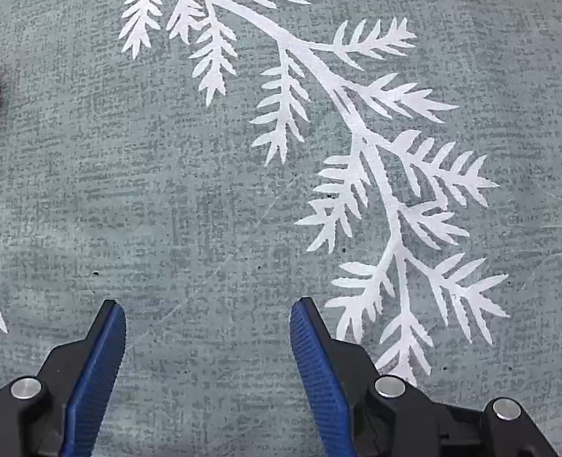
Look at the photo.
Question: Guess how far pixel (527,161) is from the lens. [cm] Return JSON.
Answer: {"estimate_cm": 13.5}

Question: Please report the distance between the lens and pixel (153,317). [cm] Return JSON.
Answer: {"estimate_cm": 14.5}

Question: Tell me the distance between pixel (151,372) and pixel (153,317). [cm] Return JSON.
Answer: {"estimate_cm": 2.2}

Question: So how far is pixel (140,150) from pixel (367,82)? [cm] Return JSON.
Answer: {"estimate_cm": 9.1}

Question: Give me the depth of pixel (367,82). [cm] Return JSON.
Answer: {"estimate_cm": 14.4}

Question: What's the range from the camera to pixel (297,451)? [cm] Return JSON.
Answer: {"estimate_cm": 13.5}

